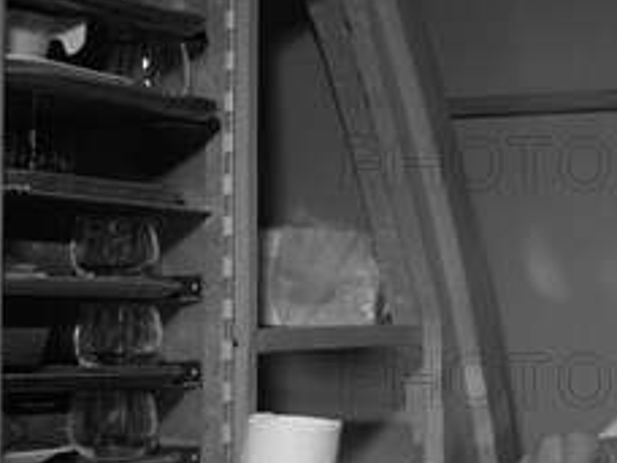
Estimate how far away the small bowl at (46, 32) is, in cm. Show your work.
Edges: (5, 33), (86, 40)
Real size ≈ 9.6 cm
Apparent size = √((86 − 5)² + (40 − 33)²) = 81 px
Focal length ≈ 1770 px
Distance from the camera = focal length × real size / apparent size = 1770 × 9.6 / 81 = 209.8 cm
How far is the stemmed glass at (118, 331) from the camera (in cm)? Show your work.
Edges: (72, 335), (163, 335)
Real size ≈ 11.5 cm
Apparent size = 163 − 72 = 91 px
Distance from the camera = focal length × real size / apparent size = 1770 × 11.5 / 91 = 223.7 cm
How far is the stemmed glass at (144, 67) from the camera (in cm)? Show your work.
Edges: (107, 66), (192, 67)
Real size ≈ 11.3 cm
Apparent size = √((192 − 107)² + (67 − 66)²) = 85 px
Distance from the camera = focal length × real size / apparent size = 1770 × 11.3 / 85 = 235.3 cm
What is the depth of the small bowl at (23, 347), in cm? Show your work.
Edges: (2, 346), (47, 346)
Real size ≈ 5.5 cm
Apparent size = 47 − 2 = 45 px
Distance from the camera = focal length × real size / apparent size = 1770 × 5.5 / 45 = 216.3 cm
